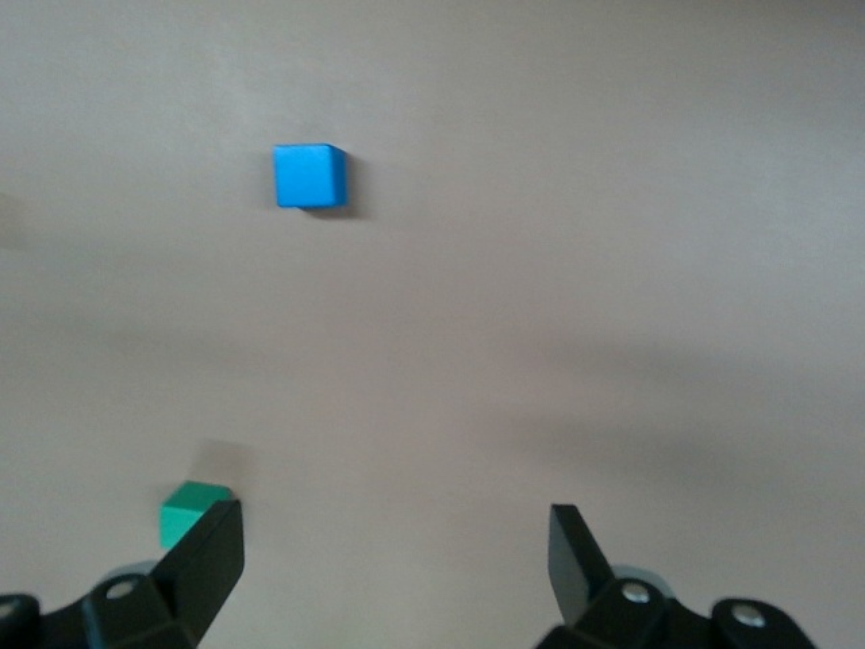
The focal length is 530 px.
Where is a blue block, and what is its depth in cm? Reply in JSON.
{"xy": [307, 169], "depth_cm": 42.6}
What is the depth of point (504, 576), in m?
0.56
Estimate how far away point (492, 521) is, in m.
0.54
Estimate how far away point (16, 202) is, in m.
0.50
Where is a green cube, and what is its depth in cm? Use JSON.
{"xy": [193, 499], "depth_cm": 53.1}
